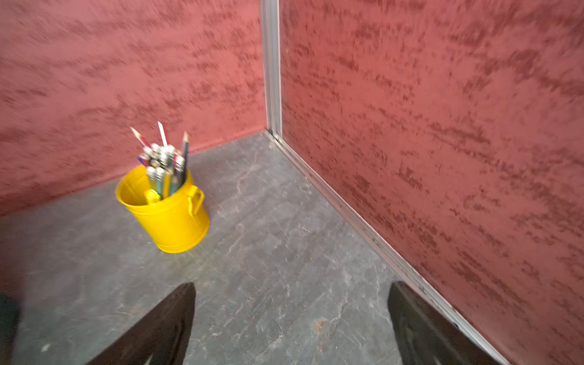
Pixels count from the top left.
Distance, the surface at (371,129) to the surface at (452,290)? Roughly is fine.
=> 27 cm
Where along the depth axis is the surface at (274,26), counting from the camera? Roughly is fine.
=> 47 cm
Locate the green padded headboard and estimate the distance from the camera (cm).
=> I don't see a green padded headboard.
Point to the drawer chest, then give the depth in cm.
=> I can't answer that: there isn't a drawer chest in the photo.
Locate the yellow bucket and estimate the distance from the camera (cm).
=> (167,217), 29 cm
